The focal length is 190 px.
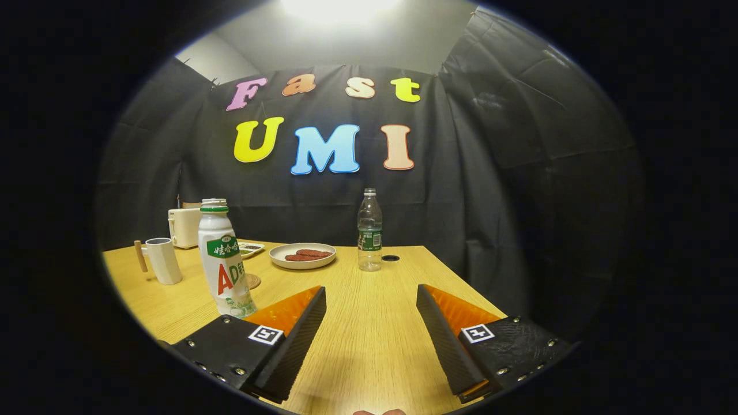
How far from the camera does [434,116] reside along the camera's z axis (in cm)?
90.5

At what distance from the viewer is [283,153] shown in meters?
0.851

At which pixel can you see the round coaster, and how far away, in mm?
(253, 281), 324 mm

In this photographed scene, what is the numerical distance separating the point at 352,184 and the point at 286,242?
46.2cm

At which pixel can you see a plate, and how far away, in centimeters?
(302, 255), 52.0 centimeters

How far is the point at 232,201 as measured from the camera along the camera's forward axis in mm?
818

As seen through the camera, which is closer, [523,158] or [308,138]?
[523,158]

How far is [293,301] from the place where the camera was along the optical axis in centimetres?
11.4

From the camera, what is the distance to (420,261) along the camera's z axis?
0.509 m

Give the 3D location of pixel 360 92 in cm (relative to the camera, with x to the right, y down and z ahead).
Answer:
(-7.1, -83.0, 89.5)

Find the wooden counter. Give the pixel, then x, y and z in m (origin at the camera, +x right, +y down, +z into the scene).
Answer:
[369, 346], at (-0.003, 0.175, 0.169)

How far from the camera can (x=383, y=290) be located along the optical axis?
33.0 cm

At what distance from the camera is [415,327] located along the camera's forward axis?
0.674 ft

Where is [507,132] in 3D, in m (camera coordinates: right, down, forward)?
(0.578, -0.406, 0.580)

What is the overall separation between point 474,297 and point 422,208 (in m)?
0.689

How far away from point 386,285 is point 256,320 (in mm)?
305

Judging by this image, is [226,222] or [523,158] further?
[523,158]

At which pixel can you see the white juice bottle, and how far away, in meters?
[222,259], 0.162 meters

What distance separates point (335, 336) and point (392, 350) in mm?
73

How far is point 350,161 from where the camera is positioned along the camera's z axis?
89.0 cm

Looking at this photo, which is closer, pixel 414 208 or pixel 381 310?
pixel 381 310

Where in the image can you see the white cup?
(163, 260)
